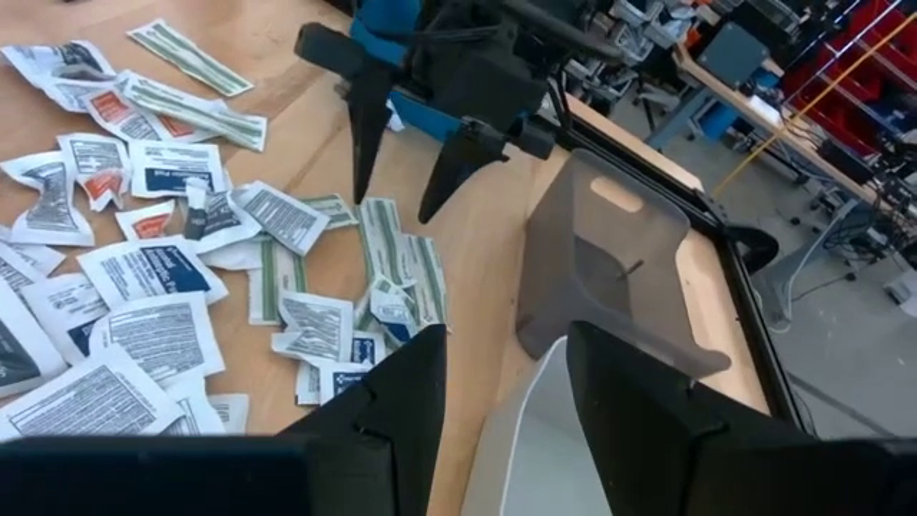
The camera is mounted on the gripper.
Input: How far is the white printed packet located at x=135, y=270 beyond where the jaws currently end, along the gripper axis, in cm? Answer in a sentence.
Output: The remaining forward travel before the fingers are even with the white printed packet located at x=135, y=270 is 12.5 cm.
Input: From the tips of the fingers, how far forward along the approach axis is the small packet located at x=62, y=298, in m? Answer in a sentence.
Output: Counting only the direction the gripper points, the small packet located at x=62, y=298 is ahead of the jaw tips by 0.099 m.
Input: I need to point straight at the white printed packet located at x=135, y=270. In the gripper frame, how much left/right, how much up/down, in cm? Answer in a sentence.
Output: It's 18.0 cm to the left and 3.2 cm down in the gripper's frame.
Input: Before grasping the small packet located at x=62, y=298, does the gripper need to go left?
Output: yes
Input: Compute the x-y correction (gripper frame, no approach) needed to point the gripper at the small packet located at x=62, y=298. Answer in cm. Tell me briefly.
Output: Shift 19.8 cm to the left and 3.6 cm down.
